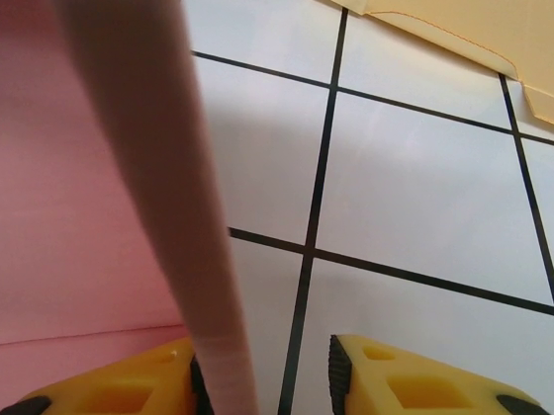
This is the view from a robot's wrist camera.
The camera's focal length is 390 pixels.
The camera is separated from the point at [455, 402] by 6.4 centimeters.
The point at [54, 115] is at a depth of 15.5 centimeters.
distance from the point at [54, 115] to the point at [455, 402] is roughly 16.6 centimeters
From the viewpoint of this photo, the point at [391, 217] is 16.4 centimeters away.
